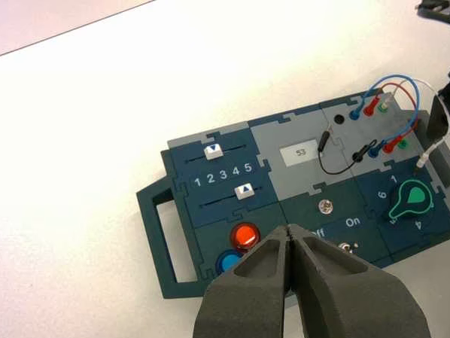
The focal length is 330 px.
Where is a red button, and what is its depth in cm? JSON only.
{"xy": [246, 235], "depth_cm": 34.6}
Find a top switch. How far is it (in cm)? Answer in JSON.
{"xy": [212, 150], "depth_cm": 37.5}
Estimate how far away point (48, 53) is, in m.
0.495
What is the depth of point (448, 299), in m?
0.453
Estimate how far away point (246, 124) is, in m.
0.404
